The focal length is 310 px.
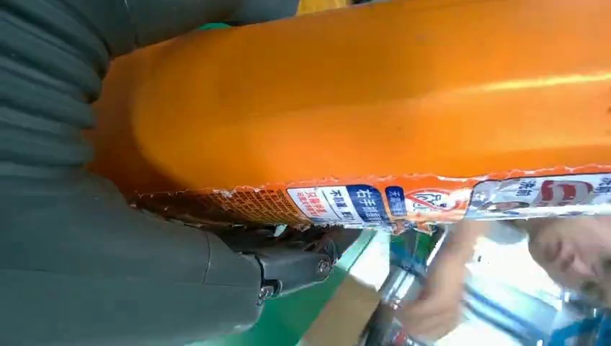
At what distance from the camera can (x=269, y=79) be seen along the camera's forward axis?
103 millimetres

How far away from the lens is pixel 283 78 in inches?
4.01
